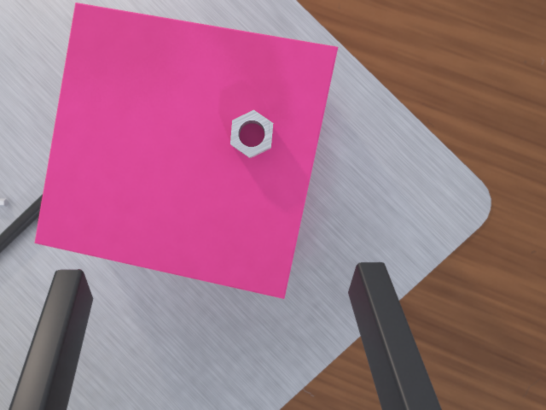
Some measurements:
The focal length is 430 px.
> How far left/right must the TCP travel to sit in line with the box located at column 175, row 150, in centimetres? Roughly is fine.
2 cm to the left
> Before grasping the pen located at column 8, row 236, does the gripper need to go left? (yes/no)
yes
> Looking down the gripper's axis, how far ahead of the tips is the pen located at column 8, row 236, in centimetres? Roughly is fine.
approximately 9 cm
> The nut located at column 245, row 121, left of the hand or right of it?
right
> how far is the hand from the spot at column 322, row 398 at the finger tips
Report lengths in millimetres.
approximately 155 mm
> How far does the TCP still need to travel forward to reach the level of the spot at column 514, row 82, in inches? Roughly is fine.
approximately 5 in
